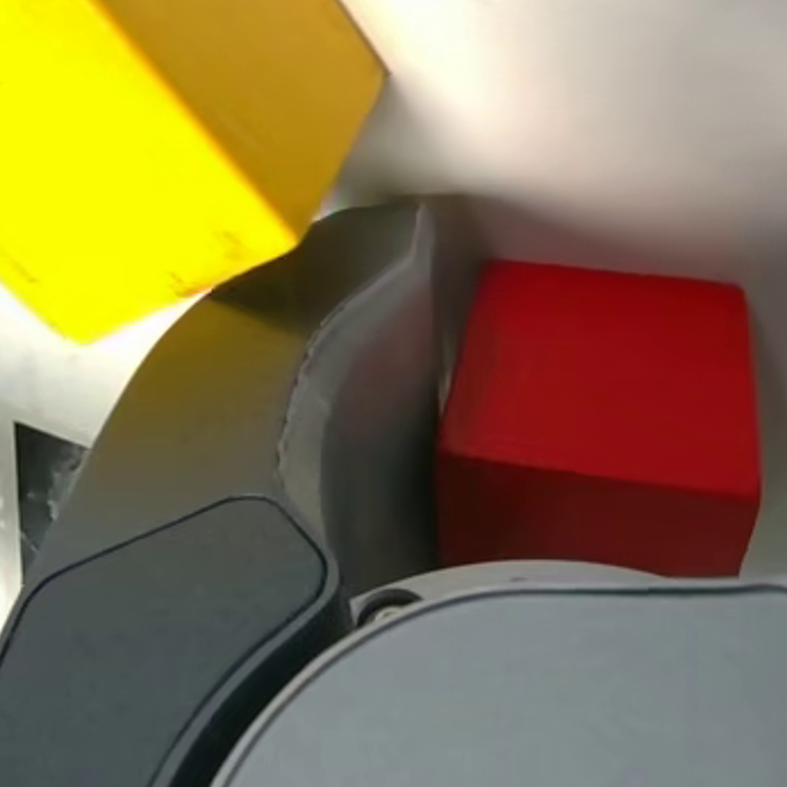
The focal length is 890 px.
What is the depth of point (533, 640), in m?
0.06
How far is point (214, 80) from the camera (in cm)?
9.1
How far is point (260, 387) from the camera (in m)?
0.09
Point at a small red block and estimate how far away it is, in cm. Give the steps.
Pixel: (599, 428)
Edge pixels: (446, 411), (755, 427)
Size in the image = √((755 − 446)² + (427 − 411)²) = 309 px
Actual size ≈ 3.8 cm
Distance from the camera = focal length × actual size ÷ size in the image = 890 × 3.8 ÷ 309 = 10.9 cm
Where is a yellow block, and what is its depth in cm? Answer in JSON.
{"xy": [123, 98], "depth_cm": 8.6}
